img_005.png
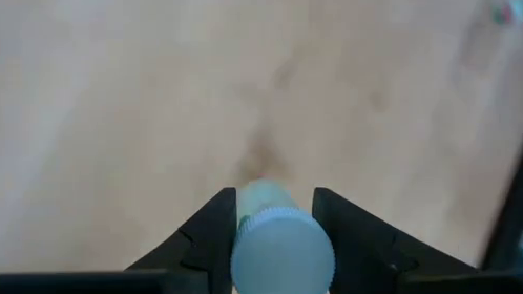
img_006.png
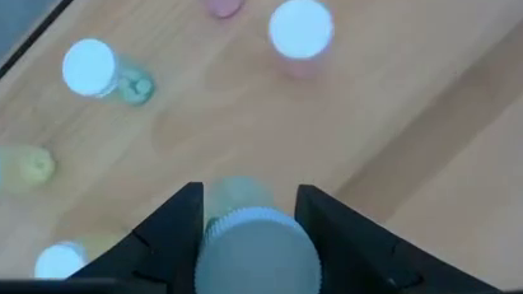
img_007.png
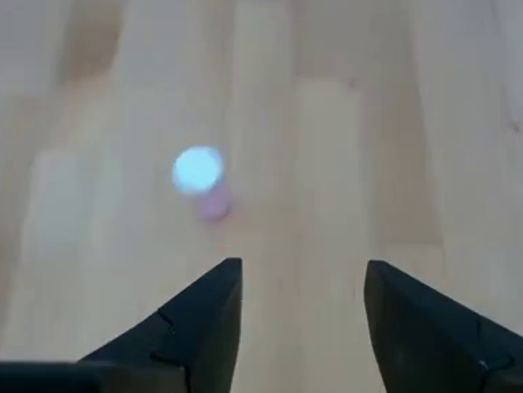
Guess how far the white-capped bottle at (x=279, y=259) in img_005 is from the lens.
8.3 cm
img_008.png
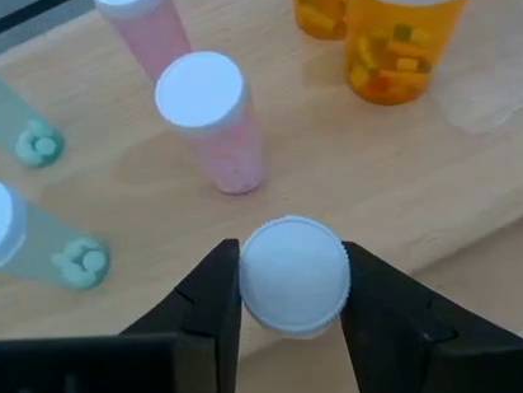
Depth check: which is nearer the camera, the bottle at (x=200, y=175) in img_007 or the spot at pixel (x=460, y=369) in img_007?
The spot at pixel (x=460, y=369) in img_007
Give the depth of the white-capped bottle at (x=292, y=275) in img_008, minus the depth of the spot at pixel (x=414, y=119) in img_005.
-21.5 cm
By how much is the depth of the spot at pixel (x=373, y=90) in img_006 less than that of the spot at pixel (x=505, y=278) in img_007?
3.9 cm
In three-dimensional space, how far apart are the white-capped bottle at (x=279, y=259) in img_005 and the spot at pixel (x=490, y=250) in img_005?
31.9 cm
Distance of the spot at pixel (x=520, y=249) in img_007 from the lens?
28.1 cm
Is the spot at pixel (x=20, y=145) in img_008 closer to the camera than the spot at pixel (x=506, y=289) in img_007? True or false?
True
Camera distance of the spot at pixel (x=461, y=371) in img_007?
6.0 cm
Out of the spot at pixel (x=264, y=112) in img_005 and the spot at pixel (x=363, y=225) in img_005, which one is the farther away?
The spot at pixel (x=264, y=112) in img_005
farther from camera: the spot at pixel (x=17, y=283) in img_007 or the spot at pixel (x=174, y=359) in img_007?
The spot at pixel (x=17, y=283) in img_007
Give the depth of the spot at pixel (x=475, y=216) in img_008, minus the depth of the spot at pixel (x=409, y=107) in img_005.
-15.0 cm
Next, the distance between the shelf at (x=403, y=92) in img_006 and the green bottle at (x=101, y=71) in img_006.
16.1 cm
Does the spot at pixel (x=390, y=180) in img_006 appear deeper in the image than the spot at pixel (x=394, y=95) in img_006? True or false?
True
